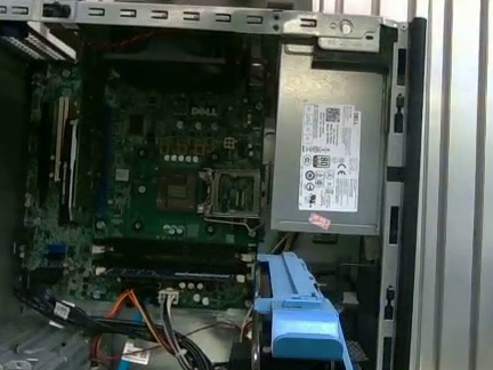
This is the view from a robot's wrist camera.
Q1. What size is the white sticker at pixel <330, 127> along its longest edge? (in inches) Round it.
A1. 3 in.

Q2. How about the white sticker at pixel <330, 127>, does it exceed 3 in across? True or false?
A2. False.

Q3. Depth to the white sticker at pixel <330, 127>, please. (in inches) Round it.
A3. 13 in.

